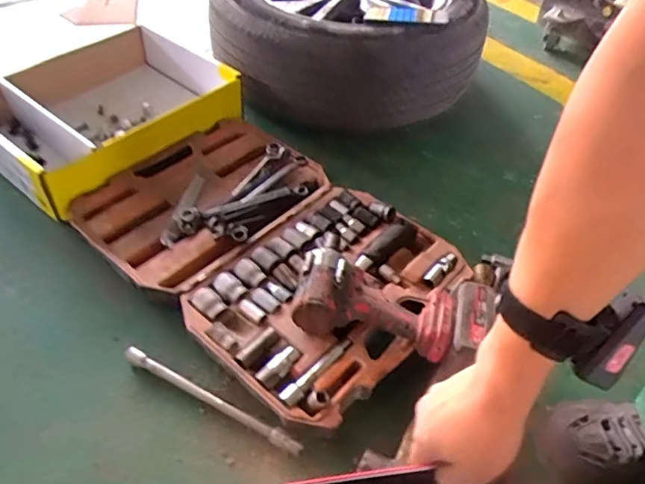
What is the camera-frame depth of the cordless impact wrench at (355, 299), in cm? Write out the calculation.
Edge pixels: (298, 286), (487, 330)
Real size across the line of sight ≈ 26.3 cm
Size in the image = √((487 - 298)² + (330 - 286)²) = 194 px
Focal length ≈ 520 px
Distance from the camera = focal length × real size / size in the image = 520 × 26.3 / 194 = 70.5 cm
